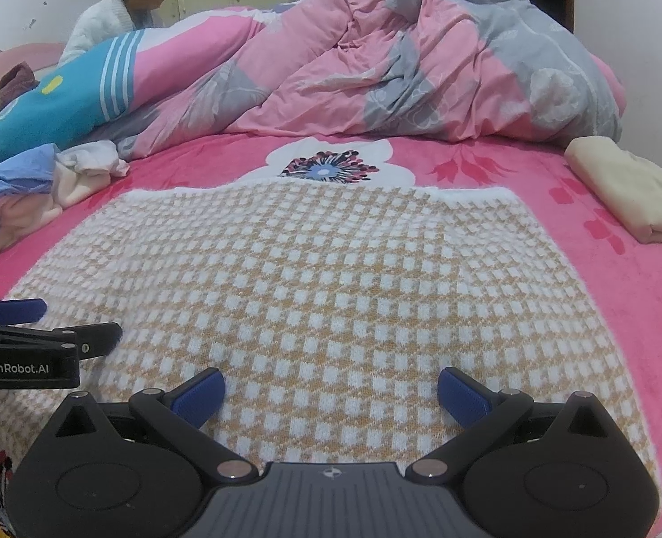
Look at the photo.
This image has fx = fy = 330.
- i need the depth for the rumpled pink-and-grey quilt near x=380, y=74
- 0.508 metres
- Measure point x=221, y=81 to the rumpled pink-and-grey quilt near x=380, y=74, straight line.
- 0.310 metres
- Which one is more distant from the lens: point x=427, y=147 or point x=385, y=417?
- Point x=427, y=147
